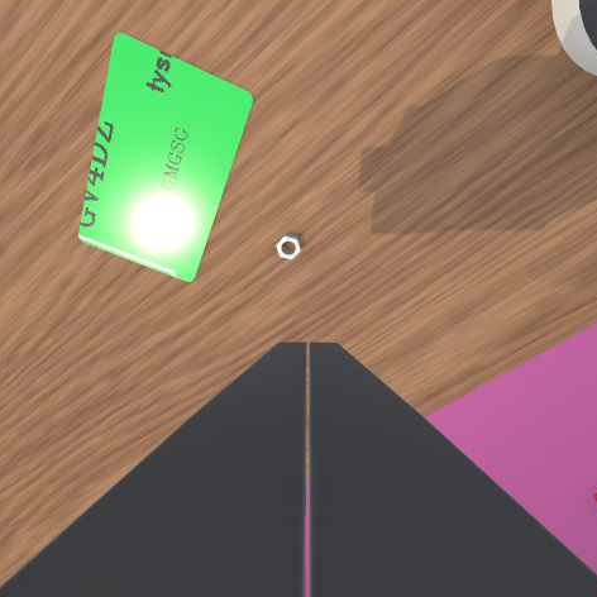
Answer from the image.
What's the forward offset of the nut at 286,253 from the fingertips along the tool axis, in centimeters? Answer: 7.4 centimeters
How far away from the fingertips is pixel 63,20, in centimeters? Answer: 15.0 centimeters
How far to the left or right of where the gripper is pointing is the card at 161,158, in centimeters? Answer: 6.1 centimeters to the left
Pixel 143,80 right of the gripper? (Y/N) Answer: N
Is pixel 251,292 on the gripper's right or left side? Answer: Left
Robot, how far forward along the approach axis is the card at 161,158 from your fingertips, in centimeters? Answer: 7.7 centimeters
